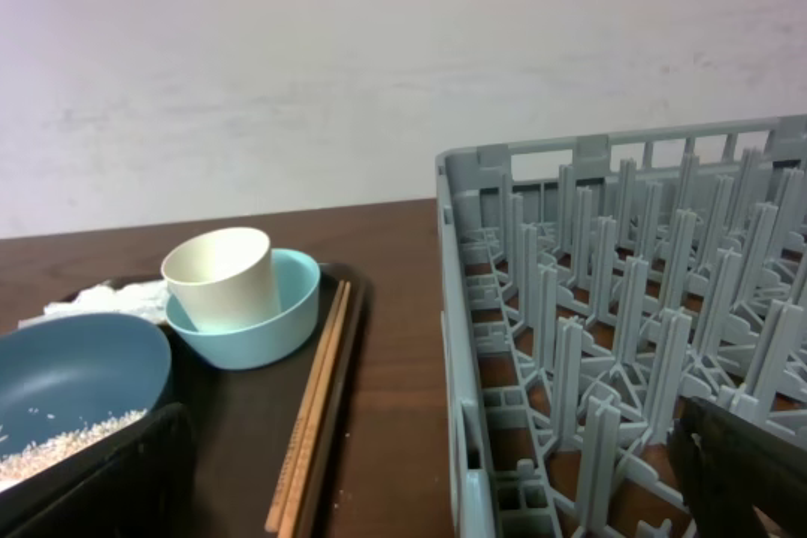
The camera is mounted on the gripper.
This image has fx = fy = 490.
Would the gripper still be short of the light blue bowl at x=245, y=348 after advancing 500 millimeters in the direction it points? No
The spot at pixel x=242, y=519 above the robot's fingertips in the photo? No
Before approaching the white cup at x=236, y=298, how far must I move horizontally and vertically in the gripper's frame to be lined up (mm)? Left 130 millimeters; down 85 millimeters
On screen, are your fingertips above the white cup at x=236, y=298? No
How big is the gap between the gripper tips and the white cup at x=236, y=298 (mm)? 268 millimeters
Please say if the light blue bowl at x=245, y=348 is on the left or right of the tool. Left
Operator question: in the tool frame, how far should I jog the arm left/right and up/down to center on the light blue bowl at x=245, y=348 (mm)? Left 130 millimeters; down 125 millimeters
